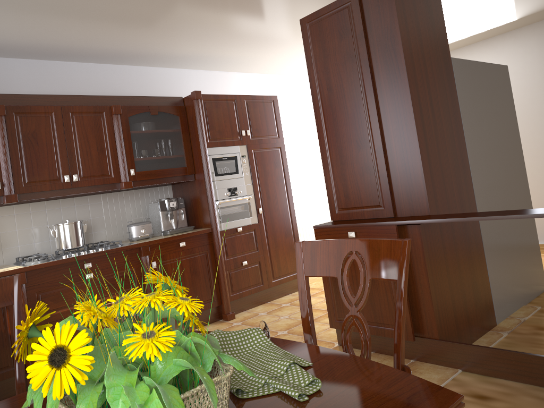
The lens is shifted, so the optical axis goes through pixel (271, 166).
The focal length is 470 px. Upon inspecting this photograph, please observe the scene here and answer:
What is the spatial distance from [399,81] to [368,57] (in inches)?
10.4

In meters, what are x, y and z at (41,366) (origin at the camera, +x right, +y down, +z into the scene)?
(-0.27, 0.23, 0.55)

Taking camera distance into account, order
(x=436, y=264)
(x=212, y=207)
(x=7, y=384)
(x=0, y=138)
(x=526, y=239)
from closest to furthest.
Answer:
(x=436, y=264), (x=7, y=384), (x=0, y=138), (x=526, y=239), (x=212, y=207)

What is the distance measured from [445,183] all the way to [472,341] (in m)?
0.94

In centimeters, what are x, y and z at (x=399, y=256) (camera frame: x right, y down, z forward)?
(27, 19, 99)

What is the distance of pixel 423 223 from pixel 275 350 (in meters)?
1.85

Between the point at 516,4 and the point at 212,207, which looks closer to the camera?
the point at 212,207

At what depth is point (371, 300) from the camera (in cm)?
277

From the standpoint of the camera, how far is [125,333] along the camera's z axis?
2.23 feet

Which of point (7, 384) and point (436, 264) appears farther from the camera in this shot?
point (7, 384)

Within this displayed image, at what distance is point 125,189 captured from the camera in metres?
3.84

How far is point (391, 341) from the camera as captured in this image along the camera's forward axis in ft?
9.04

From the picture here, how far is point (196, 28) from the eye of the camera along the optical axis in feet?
12.4

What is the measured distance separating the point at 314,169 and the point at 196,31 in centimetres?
270

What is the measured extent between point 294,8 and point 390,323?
2.41 metres

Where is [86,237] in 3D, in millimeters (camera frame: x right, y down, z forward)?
(-1587, 609, 4014)

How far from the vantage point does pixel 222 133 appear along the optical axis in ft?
14.4

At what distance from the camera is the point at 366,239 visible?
109 cm

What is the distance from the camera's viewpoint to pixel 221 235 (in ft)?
13.9

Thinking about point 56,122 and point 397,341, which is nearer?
point 397,341

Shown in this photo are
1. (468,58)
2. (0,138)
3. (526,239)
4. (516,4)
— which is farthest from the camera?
(468,58)

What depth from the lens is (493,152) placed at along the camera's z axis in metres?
3.30

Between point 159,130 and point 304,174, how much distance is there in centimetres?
229
